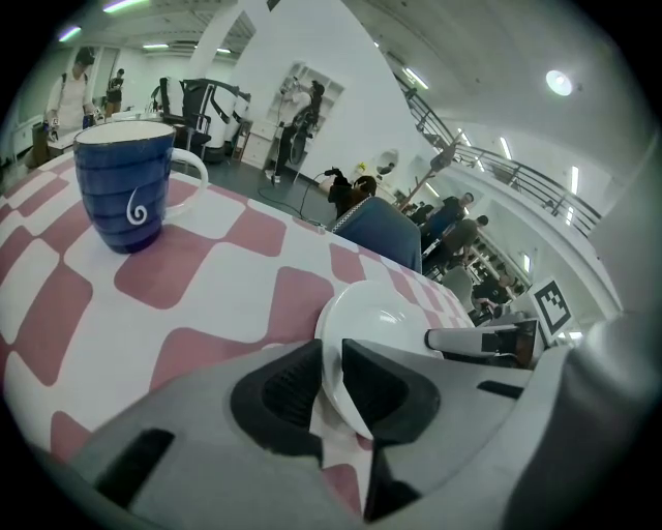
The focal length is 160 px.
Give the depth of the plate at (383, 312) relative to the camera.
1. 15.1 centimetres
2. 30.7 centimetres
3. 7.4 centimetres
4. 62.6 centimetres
1
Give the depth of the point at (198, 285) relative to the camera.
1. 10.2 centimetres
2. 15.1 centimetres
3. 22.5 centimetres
1
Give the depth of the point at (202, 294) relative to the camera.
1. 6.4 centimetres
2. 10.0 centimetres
2
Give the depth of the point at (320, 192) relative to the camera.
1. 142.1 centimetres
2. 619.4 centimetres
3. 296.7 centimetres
3
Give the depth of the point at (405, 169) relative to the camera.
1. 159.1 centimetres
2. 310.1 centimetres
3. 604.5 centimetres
2
